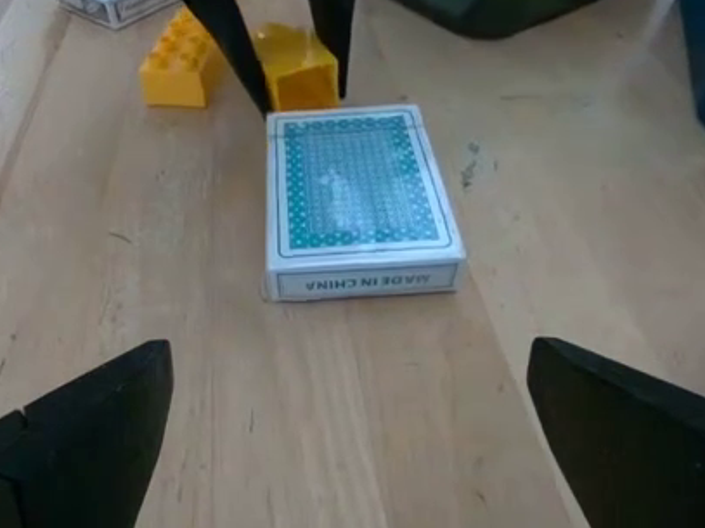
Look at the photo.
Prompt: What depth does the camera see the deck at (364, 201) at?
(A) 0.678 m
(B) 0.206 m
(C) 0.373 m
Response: B

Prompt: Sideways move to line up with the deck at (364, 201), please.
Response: 0.014 m right.

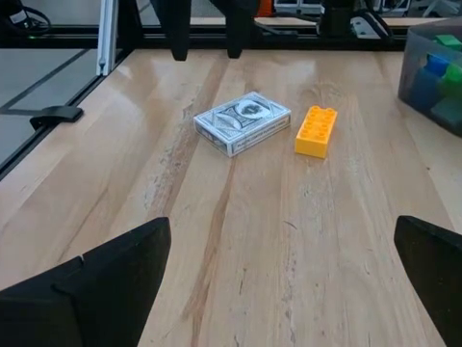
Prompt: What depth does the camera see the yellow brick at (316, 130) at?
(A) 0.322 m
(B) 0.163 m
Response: A

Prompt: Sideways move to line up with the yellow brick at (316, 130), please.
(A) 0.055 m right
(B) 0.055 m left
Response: A

